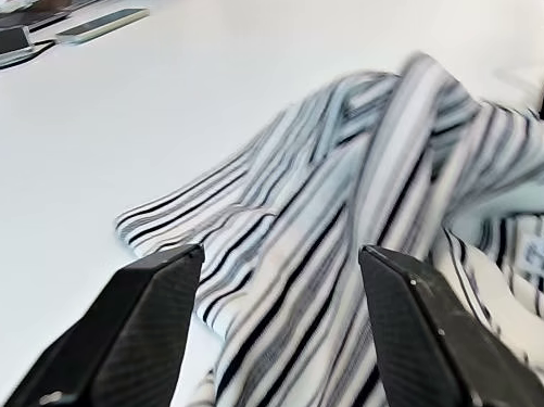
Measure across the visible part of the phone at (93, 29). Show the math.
Real size ≈ 16.8 cm
Edges: (59, 42), (146, 9)
Size in pixels = sqrt((146 - 59)^2 + (42 - 9)^2) = 93 px
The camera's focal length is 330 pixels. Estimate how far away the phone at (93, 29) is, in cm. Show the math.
Depth = focal length * real size / size in pixels = 330 * 16.8 / 93 = 59.6 cm
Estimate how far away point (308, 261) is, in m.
0.165
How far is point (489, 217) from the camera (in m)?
0.170
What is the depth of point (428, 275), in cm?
7.1
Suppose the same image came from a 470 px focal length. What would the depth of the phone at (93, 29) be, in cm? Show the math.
Depth = focal length * real size / size in pixels = 470 * 16.8 / 93 = 84.9 cm
